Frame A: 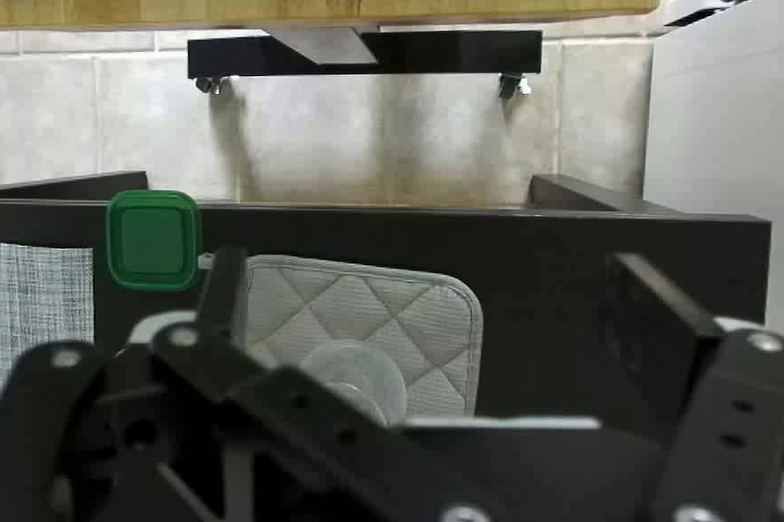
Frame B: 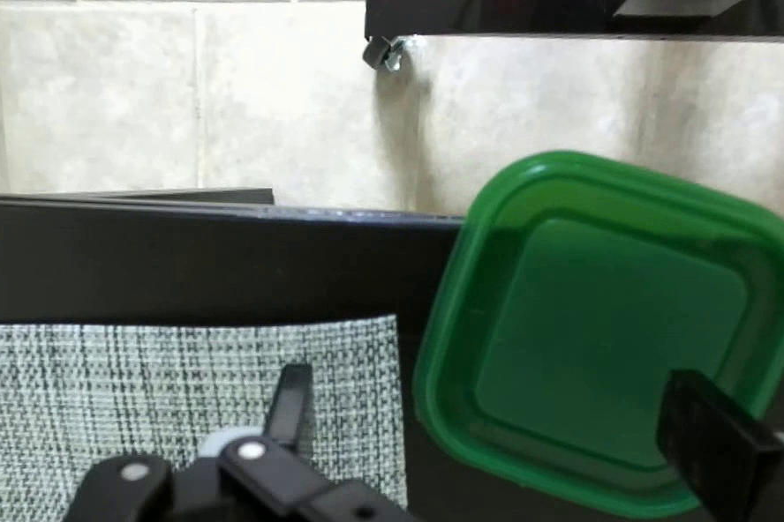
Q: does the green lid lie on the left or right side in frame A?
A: left
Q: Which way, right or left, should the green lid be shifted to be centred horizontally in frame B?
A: left
